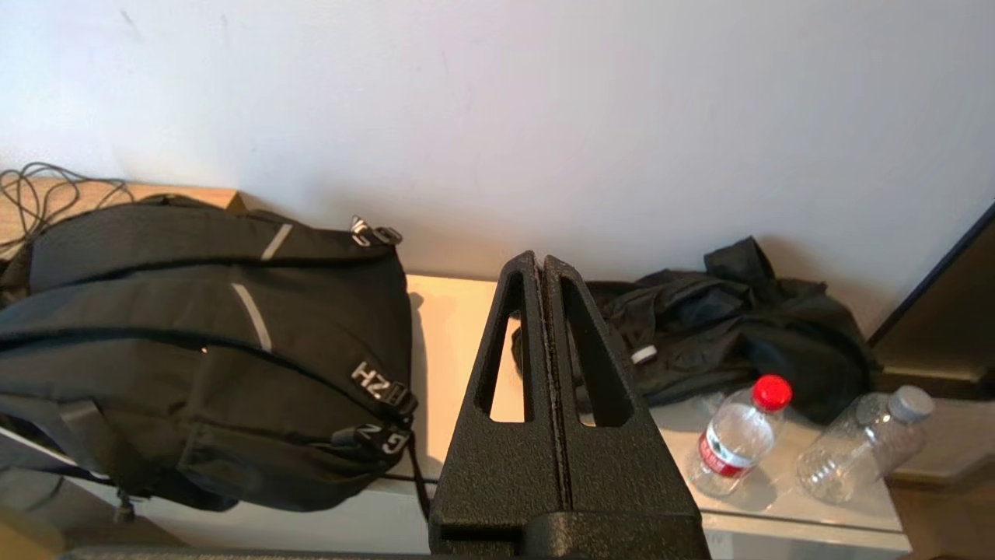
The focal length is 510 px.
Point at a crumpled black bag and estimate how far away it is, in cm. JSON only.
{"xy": [746, 327], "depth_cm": 61.6}
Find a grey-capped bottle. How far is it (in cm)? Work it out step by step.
Pixel: (862, 442)
Edges: (842, 413), (889, 473)
Apparent span = sqrt((889 - 842)^2 + (473 - 413)^2) = 76 px
Real span ≈ 8.1 cm
Distance from the camera = focal length * real span / apparent span = 510 * 8.1 / 76 = 54.4 cm
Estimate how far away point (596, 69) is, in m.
0.564
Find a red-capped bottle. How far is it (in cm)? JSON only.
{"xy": [739, 439], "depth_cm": 52.5}
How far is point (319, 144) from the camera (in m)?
0.680
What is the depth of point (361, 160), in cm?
69.3
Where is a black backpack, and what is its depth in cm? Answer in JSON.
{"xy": [194, 342], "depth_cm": 46.6}
